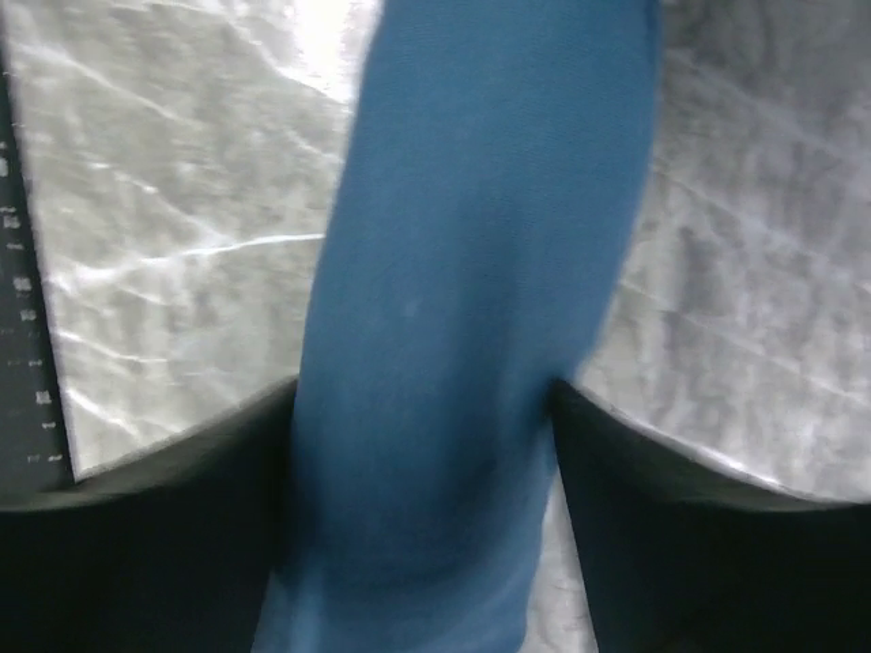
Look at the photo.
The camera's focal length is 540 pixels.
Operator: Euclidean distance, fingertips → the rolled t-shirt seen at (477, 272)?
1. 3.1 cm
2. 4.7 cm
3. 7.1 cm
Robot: 2
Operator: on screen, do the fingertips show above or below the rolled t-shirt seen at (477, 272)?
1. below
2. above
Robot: 1
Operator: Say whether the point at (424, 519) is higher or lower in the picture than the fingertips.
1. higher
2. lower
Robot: 2
